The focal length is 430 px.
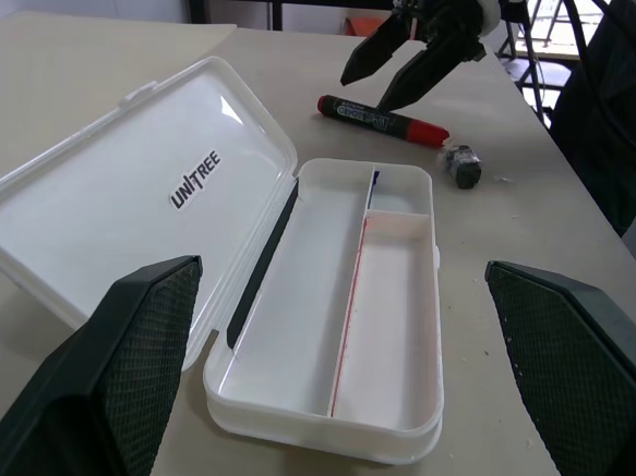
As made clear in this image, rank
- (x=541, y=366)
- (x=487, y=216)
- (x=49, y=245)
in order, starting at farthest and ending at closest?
1. (x=487, y=216)
2. (x=49, y=245)
3. (x=541, y=366)

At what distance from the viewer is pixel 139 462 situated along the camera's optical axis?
6.7cm

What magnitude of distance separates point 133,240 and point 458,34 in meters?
0.261

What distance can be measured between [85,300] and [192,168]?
0.092m

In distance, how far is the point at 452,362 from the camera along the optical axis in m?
0.190

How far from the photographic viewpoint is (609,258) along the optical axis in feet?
0.815

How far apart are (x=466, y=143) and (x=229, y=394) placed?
0.295 meters

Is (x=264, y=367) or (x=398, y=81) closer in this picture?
(x=264, y=367)

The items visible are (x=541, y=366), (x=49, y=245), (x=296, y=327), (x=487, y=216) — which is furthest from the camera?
(x=487, y=216)

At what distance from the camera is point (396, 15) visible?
0.345 meters

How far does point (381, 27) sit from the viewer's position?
360mm

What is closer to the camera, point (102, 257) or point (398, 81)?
point (102, 257)

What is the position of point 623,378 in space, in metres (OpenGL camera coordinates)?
(0.043, -0.020, -0.060)

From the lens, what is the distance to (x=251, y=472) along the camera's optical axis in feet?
0.491

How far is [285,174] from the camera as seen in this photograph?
286mm

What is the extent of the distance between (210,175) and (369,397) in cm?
13.4

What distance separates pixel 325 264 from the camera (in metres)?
0.234

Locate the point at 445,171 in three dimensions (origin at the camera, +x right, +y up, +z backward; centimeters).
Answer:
(9.6, 5.0, -32.6)

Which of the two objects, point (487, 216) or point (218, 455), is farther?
point (487, 216)

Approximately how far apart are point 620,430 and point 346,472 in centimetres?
11.0

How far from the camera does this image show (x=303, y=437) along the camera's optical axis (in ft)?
0.480

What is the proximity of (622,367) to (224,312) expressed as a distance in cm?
15.7

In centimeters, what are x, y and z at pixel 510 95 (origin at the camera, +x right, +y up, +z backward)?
(21.0, 15.7, -47.0)
